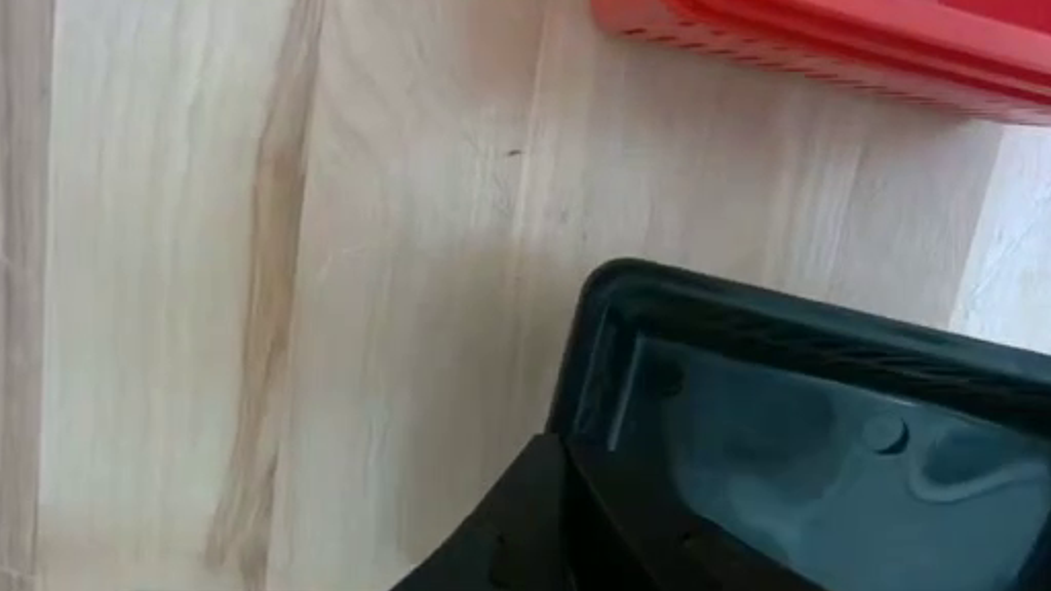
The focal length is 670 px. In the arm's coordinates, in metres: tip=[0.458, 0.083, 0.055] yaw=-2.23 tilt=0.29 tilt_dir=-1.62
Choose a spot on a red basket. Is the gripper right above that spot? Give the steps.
Red basket: pixel (1006, 46)
Going straight down, the gripper lands at: (488, 382)
Gap right in the picture ~ 0.061 m
Gap up in the picture ~ 0.064 m
Picture right, in the arm's axes = (cos(yaw), sin(yaw)) = (cos(-2.23), sin(-2.23)) = (-0.612, -0.790)
Picture up, in the arm's axes = (-sin(yaw), cos(yaw)) = (0.790, -0.612)
Move = gap right * picture right + gap up * picture up = 0.061 * (-0.612, -0.790) + 0.064 * (0.790, -0.612) = (0.013, -0.087) m
New position = tip + move = (0.458, 0.083) + (0.013, -0.087) = (0.471, -0.004) m
Length of the move = sqrt(0.013**2 + (-0.087)**2) = 0.088 m
Lined up (within 0.02 m)? 0.088 >= 0.02, so no
